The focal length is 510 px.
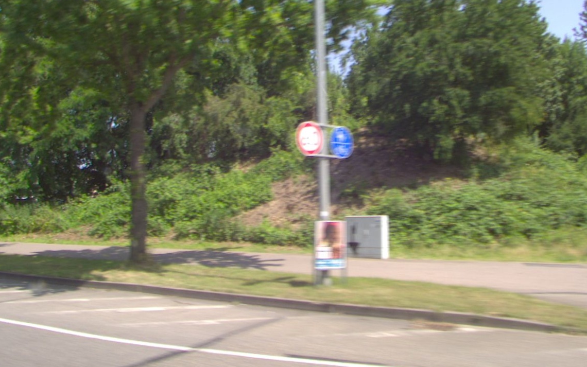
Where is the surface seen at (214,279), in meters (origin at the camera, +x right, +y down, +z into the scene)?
(-1.64, 1.92, 10.44)

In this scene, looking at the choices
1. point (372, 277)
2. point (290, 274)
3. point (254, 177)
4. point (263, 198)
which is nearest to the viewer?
point (372, 277)

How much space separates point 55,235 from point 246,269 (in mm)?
14979

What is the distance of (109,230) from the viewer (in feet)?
71.1

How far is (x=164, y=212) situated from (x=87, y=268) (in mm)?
9374

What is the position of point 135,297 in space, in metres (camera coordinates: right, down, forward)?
(-2.96, 2.05, 9.33)

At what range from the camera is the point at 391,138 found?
20245 millimetres

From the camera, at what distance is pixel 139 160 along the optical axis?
1227cm

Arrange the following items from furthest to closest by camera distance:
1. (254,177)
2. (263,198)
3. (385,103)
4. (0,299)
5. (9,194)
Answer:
(9,194) > (254,177) > (263,198) > (385,103) > (0,299)

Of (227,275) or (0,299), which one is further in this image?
(227,275)

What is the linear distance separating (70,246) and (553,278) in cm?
1674

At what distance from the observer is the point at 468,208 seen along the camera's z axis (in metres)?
17.0

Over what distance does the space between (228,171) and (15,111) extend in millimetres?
10019

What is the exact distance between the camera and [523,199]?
735 inches

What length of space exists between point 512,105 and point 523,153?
2.47 meters

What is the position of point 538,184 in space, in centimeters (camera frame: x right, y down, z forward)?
(933, 3, 1933)

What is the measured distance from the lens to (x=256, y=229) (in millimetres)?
18256

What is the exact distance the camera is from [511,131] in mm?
19467

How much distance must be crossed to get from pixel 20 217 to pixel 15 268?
13920 millimetres

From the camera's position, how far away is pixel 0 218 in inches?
1037

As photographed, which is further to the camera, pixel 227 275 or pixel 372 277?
pixel 227 275

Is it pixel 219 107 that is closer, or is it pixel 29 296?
pixel 29 296

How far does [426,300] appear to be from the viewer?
7.78 meters
